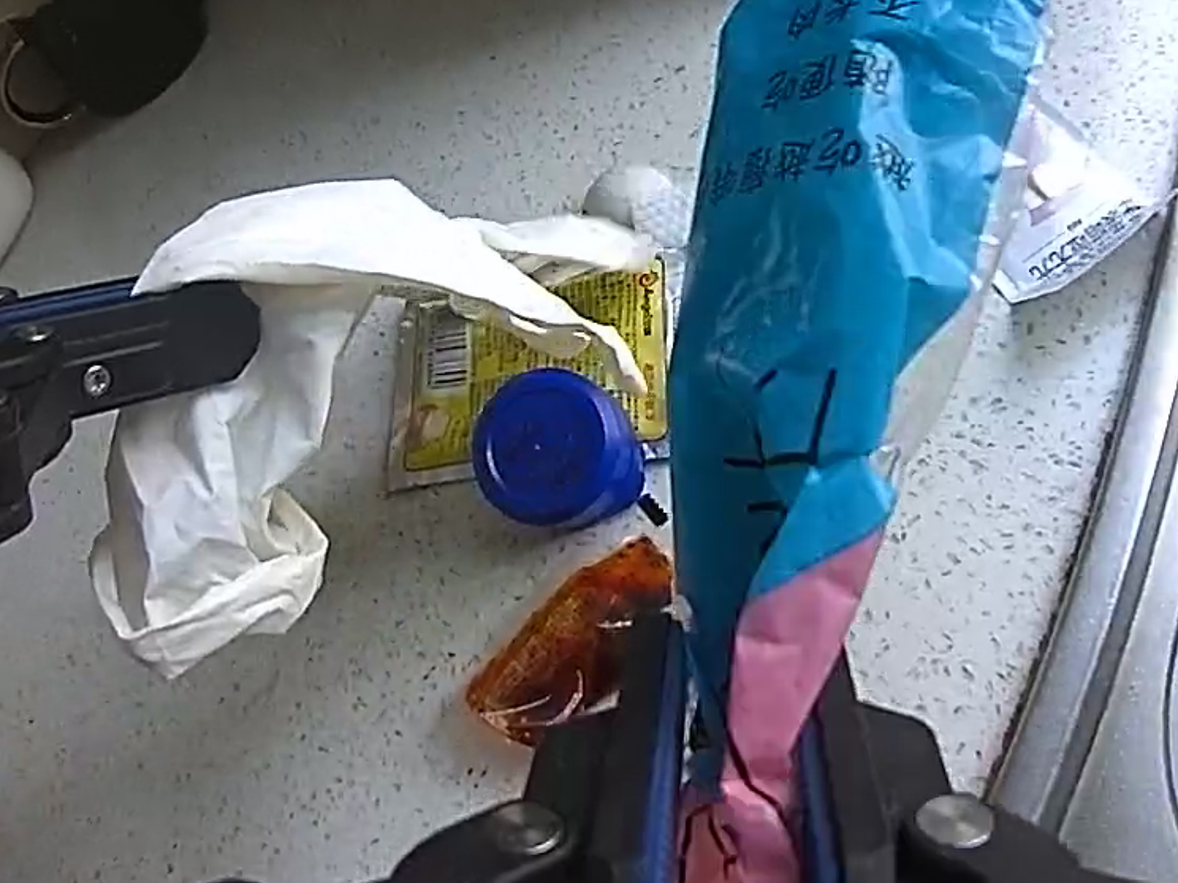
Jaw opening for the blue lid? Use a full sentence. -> The real-world width of the blue lid is close to 1.7in.
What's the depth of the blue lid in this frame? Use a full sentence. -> In this image, the depth of the blue lid is roughly 10.0in.
